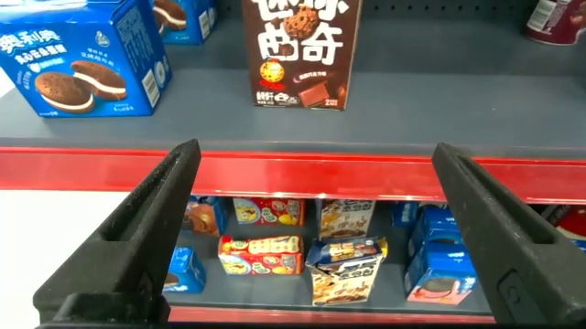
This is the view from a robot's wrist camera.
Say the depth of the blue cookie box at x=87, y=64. Roughly 244 millimetres
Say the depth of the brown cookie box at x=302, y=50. Roughly 247 millimetres
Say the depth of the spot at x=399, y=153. Roughly 249 millimetres
